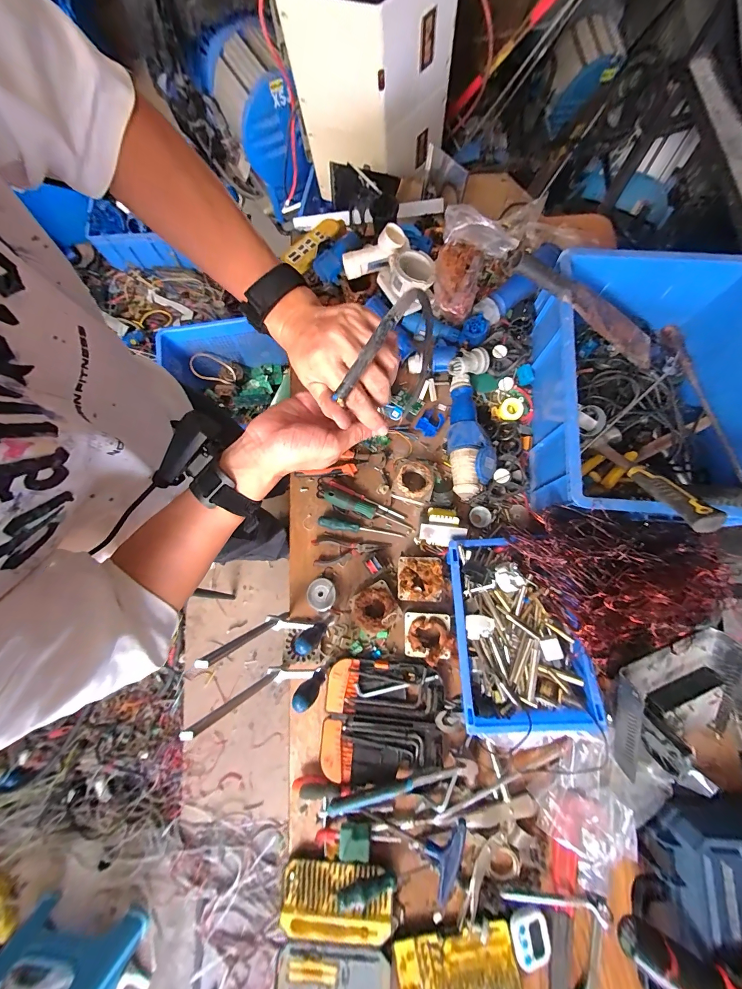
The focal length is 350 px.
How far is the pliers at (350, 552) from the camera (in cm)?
71.9
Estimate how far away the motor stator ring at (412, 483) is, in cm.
71.9
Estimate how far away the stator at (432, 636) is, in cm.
65.4
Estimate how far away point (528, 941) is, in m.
0.553
